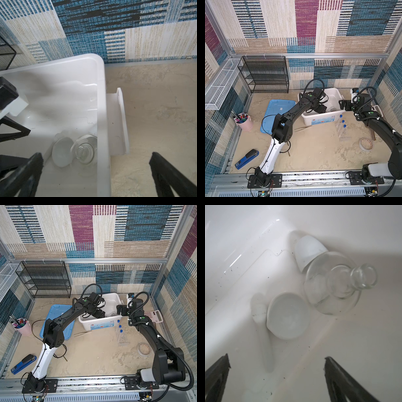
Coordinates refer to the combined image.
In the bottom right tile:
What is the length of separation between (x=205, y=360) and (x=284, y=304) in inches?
5.49

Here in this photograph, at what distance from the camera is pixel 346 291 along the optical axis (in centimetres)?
14.4

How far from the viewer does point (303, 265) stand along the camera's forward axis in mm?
148

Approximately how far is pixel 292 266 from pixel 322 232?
5.7cm

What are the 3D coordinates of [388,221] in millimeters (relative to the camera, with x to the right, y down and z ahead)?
(69, -64, 112)

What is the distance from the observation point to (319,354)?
0.683 feet

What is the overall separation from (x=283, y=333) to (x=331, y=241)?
0.131 m

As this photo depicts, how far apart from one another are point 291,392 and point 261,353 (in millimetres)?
83

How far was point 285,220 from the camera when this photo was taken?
17.0cm

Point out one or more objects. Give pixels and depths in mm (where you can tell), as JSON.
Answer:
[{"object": "tipped white dish", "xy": [308, 251], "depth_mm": 150}, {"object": "small glass flask", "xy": [335, 286]}, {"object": "upright white dish", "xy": [288, 316], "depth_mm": 158}, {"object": "white pestle", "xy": [261, 324], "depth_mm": 151}]

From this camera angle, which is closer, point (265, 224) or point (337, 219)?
point (337, 219)

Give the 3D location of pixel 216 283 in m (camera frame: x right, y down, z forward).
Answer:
(-0.127, -0.027, 0.136)

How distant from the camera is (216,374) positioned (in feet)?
0.213

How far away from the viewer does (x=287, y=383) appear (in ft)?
0.615

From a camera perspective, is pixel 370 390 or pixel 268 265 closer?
pixel 370 390

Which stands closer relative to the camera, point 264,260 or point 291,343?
point 264,260

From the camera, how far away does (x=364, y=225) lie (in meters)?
0.122

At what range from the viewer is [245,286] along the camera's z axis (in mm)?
152
